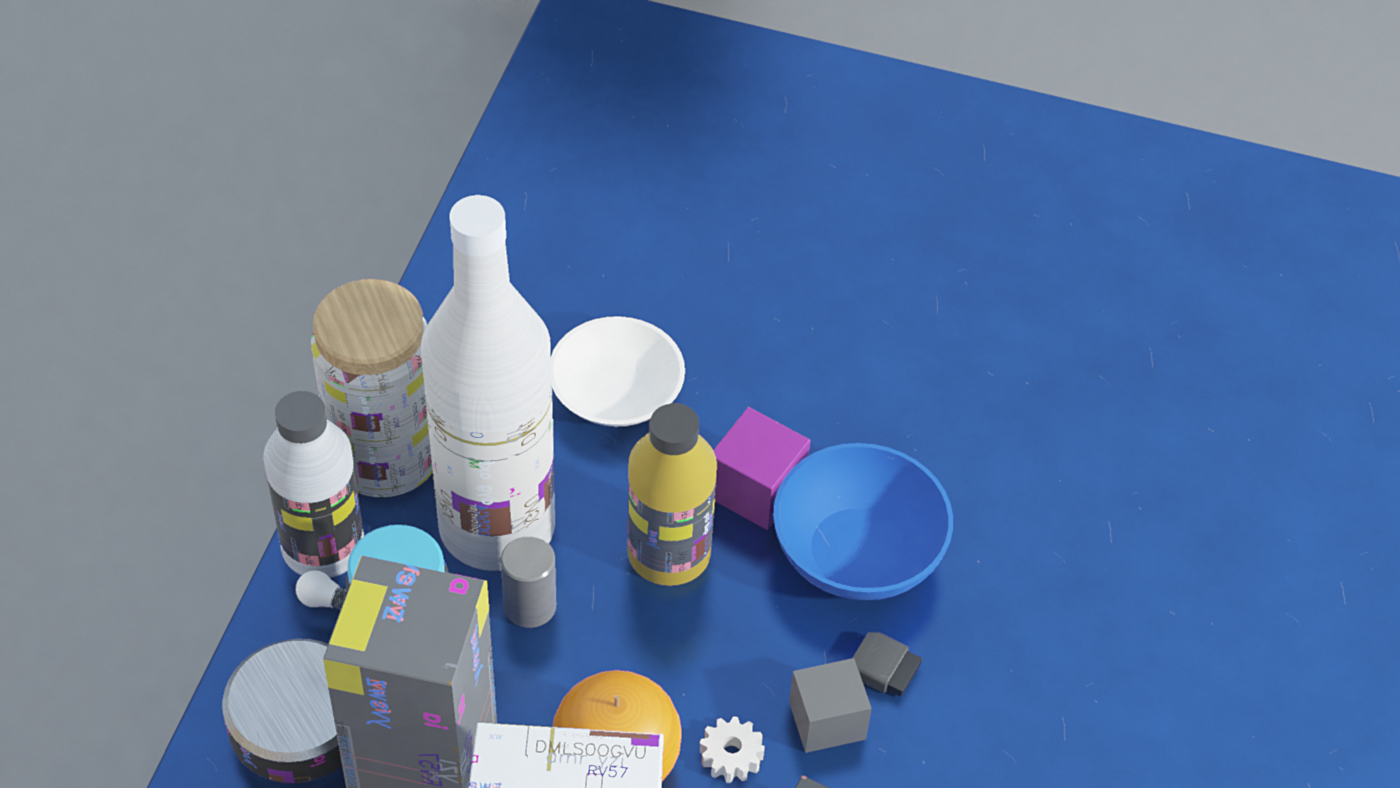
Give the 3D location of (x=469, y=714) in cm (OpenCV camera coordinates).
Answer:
(-12.7, 17.7, 130.0)

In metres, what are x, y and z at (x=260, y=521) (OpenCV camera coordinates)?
(-0.421, 0.122, 2.251)

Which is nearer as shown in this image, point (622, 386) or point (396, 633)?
point (396, 633)

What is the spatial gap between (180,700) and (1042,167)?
935mm

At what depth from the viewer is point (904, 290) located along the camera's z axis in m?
1.667

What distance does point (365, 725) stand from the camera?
1.289m

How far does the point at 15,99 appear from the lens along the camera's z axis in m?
2.575

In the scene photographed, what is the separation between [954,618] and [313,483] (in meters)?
0.414

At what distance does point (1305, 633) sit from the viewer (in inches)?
59.26

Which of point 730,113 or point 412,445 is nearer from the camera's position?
point 412,445

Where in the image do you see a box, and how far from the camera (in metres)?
[410, 676], 1.235 metres

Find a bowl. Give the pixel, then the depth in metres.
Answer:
(616, 370), 1.611 metres

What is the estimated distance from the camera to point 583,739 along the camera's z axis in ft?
4.119

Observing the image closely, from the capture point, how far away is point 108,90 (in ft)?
8.490

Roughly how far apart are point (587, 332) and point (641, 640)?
237mm

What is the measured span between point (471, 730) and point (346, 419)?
0.831 ft

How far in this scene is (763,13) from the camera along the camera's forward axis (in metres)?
2.695

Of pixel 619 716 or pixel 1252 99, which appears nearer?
pixel 619 716

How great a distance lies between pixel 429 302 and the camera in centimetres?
164.7
